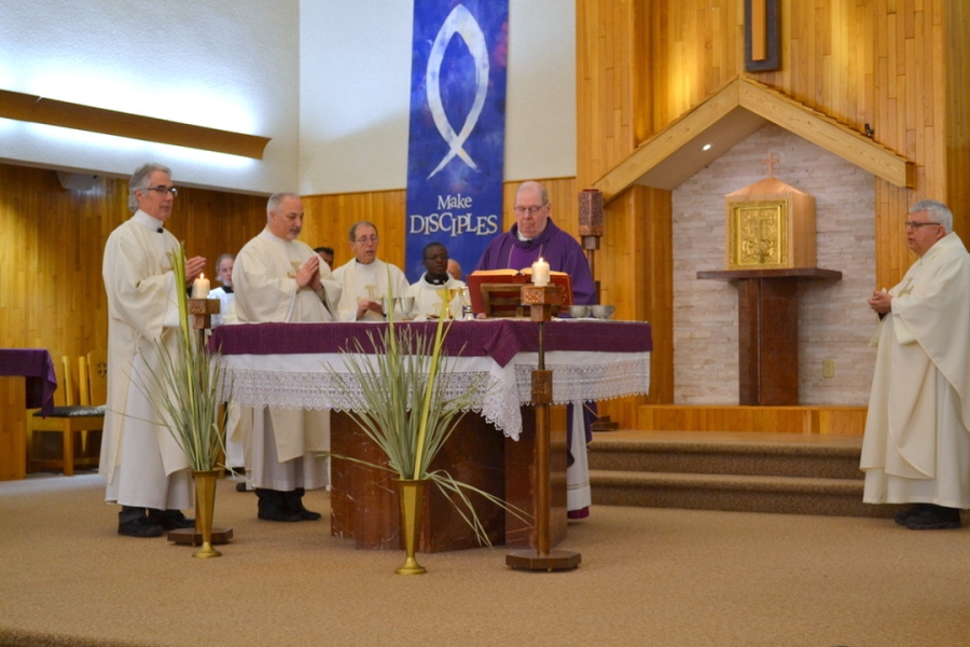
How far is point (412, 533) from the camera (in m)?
5.07
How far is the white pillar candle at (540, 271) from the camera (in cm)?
498.0
